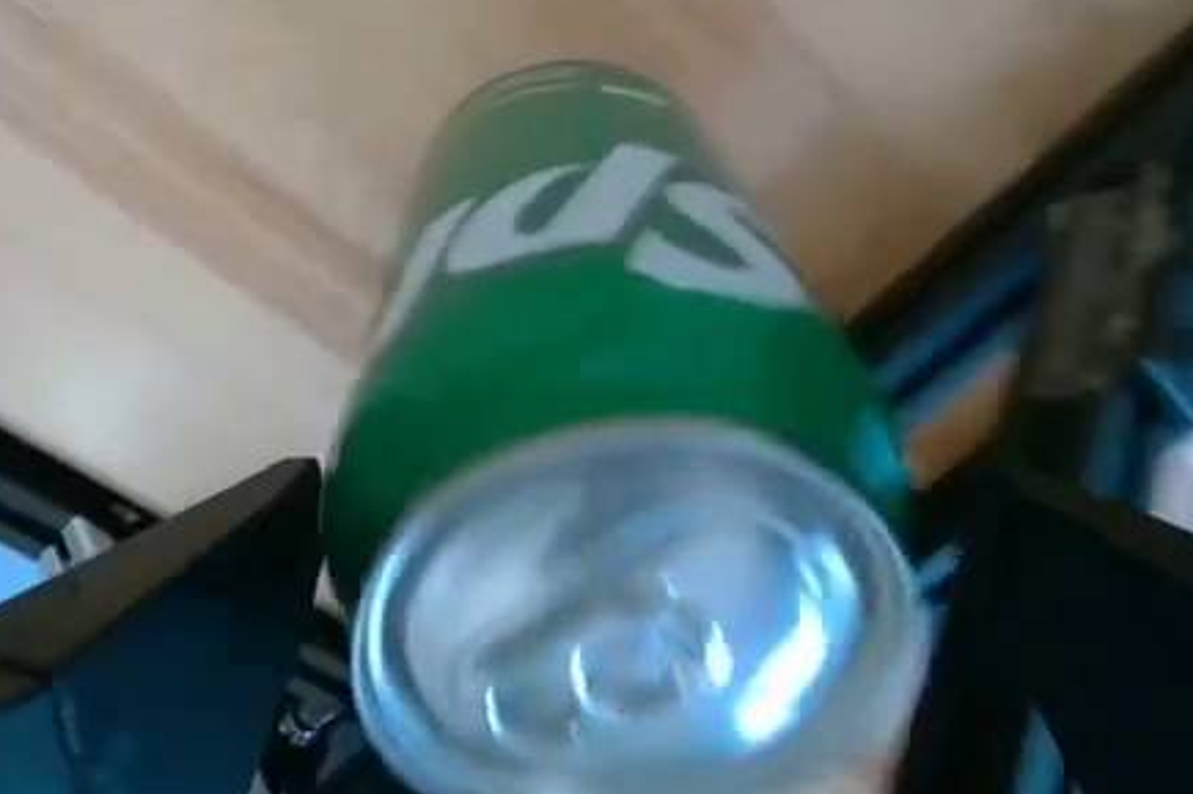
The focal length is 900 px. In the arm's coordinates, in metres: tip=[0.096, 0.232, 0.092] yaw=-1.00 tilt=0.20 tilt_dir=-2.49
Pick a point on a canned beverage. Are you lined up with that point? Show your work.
Canned beverage: pixel (614, 501)
Going straight down, the gripper lands at: (665, 497)
Offset right in the picture: about -0.007 m
Offset up in the picture: about 0.017 m
Picture right, in the arm's axes = (cos(yaw), sin(yaw)) = (cos(-1.00), sin(-1.00)) = (0.540, -0.841)
Picture up, in the arm's axes = (-sin(yaw), cos(yaw)) = (0.841, 0.540)
Move = offset right * picture right + offset up * picture up = -0.007 * (0.540, -0.841) + 0.017 * (0.841, 0.540) = (0.011, 0.015) m
Target = tip + move = (0.096, 0.232) + (0.011, 0.015) = (0.107, 0.247) m
Distance to move = sqrt(0.011^2 + 0.015^2) = 0.019 m
Lined up (within 0.02 m)? 0.019 < 0.02, so yes
